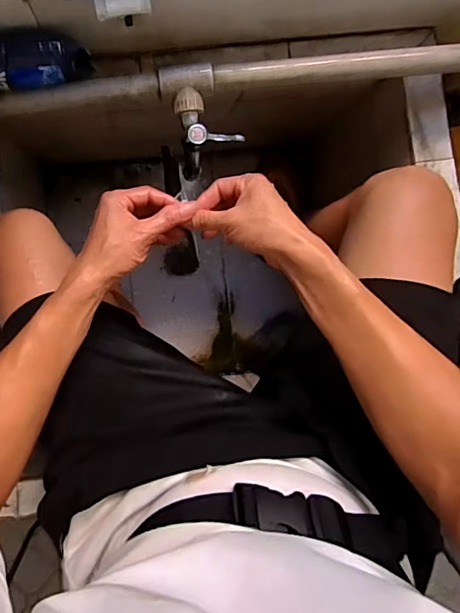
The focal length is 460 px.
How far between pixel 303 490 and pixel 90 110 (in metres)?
0.543

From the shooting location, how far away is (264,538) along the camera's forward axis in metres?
0.350

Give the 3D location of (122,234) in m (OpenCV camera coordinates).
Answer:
(-0.103, -0.070, 0.419)

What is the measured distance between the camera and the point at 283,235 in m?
0.419

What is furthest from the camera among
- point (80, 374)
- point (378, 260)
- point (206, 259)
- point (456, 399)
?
point (206, 259)

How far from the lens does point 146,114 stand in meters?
0.706

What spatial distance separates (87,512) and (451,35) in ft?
2.368

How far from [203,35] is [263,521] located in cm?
50.5

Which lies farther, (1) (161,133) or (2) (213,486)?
(1) (161,133)

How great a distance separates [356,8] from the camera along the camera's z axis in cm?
51.1

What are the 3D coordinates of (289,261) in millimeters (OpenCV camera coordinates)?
(50, -46, 430)

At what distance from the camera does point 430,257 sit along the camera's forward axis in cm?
54.4

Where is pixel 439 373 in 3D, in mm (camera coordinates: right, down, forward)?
(156, 44, 405)

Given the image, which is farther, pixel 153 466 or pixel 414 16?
pixel 414 16

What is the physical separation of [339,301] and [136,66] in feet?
1.300

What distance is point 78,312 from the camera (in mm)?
412

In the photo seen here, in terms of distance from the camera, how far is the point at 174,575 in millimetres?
312

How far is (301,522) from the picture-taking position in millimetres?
397

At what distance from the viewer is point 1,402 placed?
376 mm

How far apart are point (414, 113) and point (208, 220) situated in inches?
14.02

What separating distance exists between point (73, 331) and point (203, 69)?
12.99 inches

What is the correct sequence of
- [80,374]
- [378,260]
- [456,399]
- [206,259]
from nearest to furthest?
[456,399], [80,374], [378,260], [206,259]

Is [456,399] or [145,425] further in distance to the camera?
[145,425]
